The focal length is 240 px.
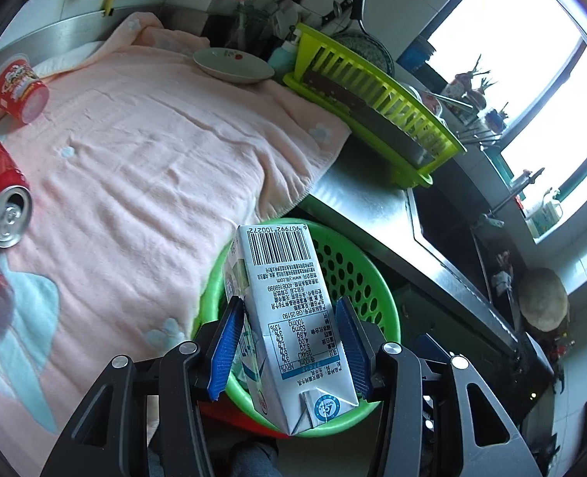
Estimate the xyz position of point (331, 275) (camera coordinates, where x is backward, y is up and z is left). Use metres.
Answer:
(-0.382, -0.059, -0.061)

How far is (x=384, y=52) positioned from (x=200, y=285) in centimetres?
53.5

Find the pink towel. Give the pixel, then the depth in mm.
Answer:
[153, 146], 218 mm

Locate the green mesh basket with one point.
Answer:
(350, 263)

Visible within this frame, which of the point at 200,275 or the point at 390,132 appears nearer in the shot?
the point at 200,275

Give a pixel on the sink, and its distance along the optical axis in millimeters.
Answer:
(443,232), 793 millimeters

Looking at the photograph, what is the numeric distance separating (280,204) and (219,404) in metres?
0.363

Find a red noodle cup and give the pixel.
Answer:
(18, 92)

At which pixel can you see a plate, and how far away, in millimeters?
(232, 63), 425 millimeters

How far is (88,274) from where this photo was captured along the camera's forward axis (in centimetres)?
12.8

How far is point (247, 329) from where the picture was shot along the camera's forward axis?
114mm

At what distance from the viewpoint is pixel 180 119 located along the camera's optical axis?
0.854ft

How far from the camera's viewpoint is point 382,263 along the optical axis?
379mm

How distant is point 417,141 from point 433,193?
42.3cm

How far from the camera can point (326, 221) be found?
0.336 meters

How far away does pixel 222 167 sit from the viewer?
25.1 cm

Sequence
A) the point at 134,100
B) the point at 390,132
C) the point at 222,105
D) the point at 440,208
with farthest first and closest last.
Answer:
the point at 440,208 → the point at 390,132 → the point at 222,105 → the point at 134,100

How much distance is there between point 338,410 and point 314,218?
0.891 feet

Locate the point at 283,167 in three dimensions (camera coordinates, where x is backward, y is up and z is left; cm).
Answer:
(-30.5, 9.3, 1.3)

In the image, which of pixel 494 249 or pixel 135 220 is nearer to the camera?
pixel 135 220

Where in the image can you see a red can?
[2, 201]

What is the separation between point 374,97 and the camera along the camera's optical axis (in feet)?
1.226

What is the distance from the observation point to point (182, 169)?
22.2 centimetres
